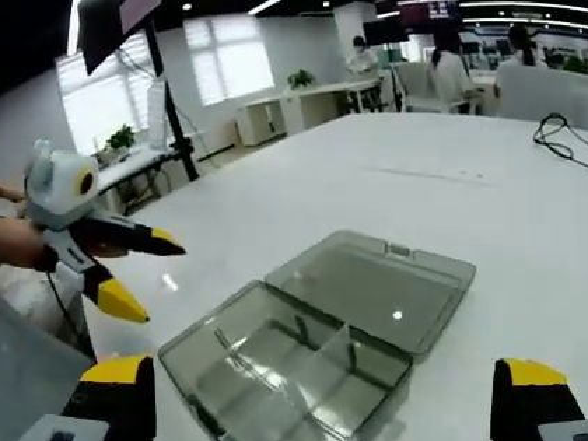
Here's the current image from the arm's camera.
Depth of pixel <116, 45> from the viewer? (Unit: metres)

Pixel <116, 45> sits about 0.734 m away.

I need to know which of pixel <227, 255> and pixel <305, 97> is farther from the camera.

Pixel <305, 97> is further.

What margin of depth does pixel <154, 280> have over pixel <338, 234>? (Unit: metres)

Approximately 0.074 m.

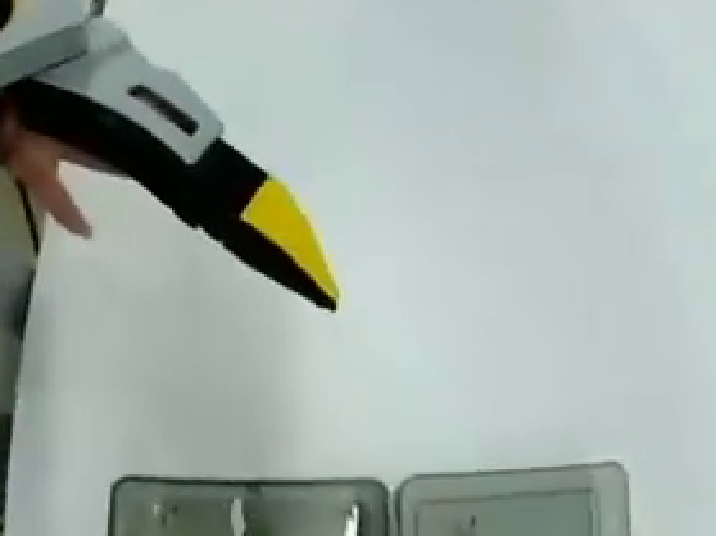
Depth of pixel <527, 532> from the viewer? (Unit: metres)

Pixel <527, 532> sits about 0.213 m away.

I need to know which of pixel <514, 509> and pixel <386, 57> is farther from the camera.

Pixel <386, 57> is further.

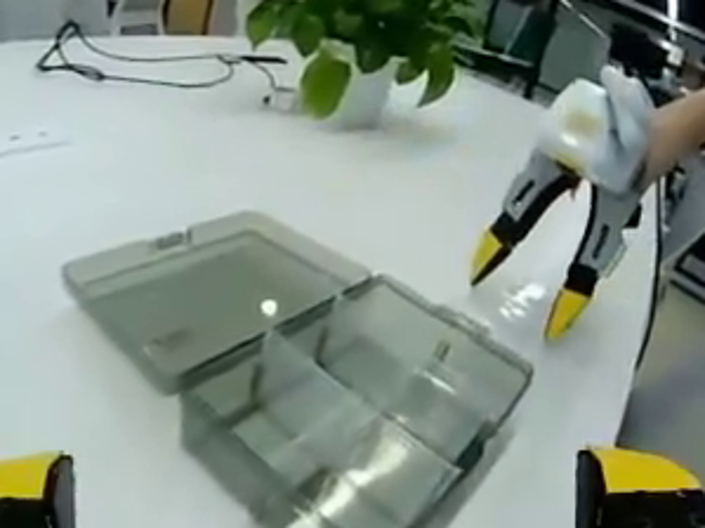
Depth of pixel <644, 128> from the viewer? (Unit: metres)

Pixel <644, 128> sits about 0.260 m away.

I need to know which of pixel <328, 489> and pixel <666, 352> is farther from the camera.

Pixel <666, 352> is further.

